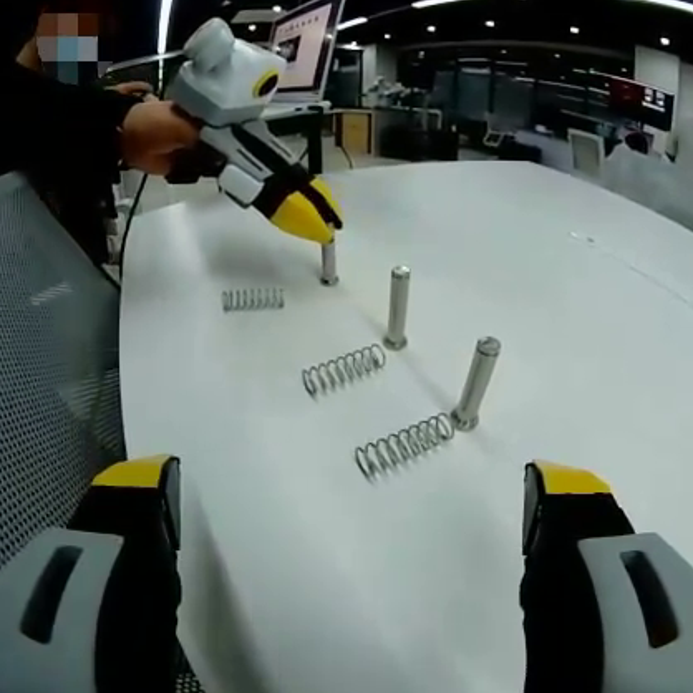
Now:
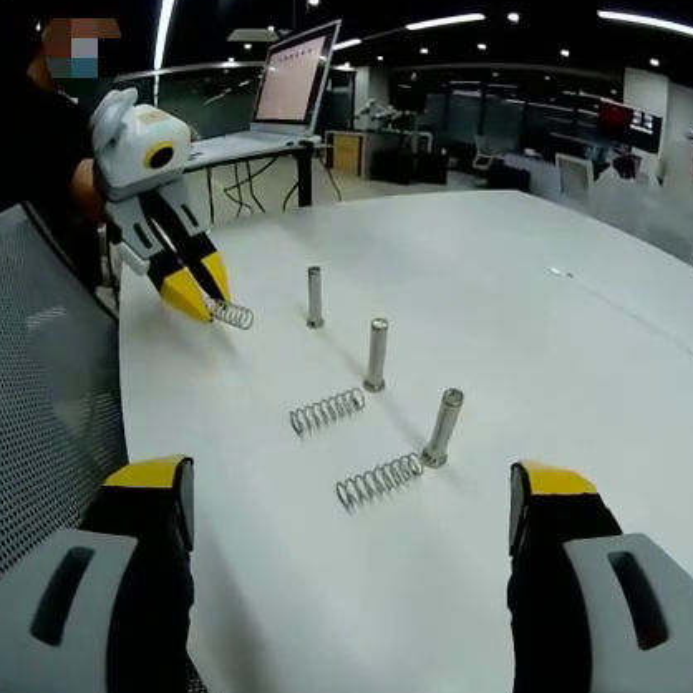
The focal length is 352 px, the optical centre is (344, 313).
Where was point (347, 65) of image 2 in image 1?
[354, 44]
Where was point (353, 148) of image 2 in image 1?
[362, 126]
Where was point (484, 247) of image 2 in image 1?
[502, 212]
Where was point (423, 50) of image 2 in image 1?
[430, 28]
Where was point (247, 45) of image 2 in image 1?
[252, 26]
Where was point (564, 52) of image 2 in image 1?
[574, 29]
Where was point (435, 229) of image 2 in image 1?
[450, 195]
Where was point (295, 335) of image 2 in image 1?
[308, 293]
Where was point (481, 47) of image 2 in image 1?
[489, 24]
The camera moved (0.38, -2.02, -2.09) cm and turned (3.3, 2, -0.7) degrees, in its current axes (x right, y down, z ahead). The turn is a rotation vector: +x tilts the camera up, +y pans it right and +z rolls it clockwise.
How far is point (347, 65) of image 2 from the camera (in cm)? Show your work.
Same point in image 1: (354, 44)
Lens distortion: too large to triangulate
Depth by eye: about 457.5 cm
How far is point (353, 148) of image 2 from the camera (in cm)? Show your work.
Same point in image 1: (362, 126)
Lens distortion: too large to triangulate
Depth by eye: about 427.7 cm
